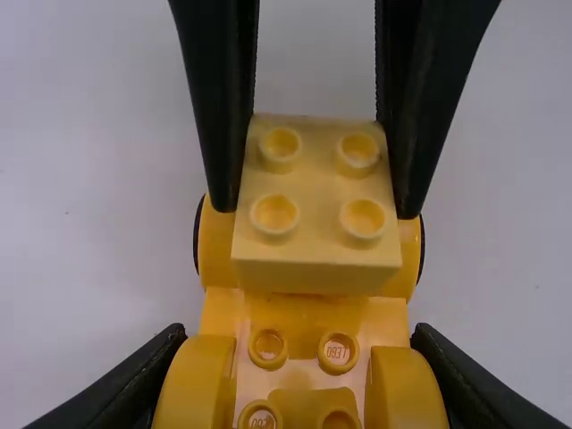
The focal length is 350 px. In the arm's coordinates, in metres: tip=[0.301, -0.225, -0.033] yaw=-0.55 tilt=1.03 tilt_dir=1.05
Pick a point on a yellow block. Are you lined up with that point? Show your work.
Yellow block: at (316, 231)
Going straight down, the gripper lands at: (295, 344)
Gap right in the image ≈ 0.007 m
Gap up in the image ≈ 0.012 m
Image right, in the arm's axes = (cos(yaw), sin(yaw)) = (cos(-0.55), sin(-0.55)) = (0.853, -0.523)
Image up, in the arm's axes = (-sin(yaw), cos(yaw)) = (0.523, 0.853)
Move = gap right × image right + gap up × image up = 0.007 × (0.853, -0.523) + 0.012 × (0.523, 0.853) = (0.012, 0.007) m
Goal = tip + move = (0.301, -0.225) + (0.012, 0.007) = (0.313, -0.218) m
Length of the move = √(0.012² + 0.007²) = 0.014 m
Lined up (within 0.02 m)? 0.014 < 0.02, so yes
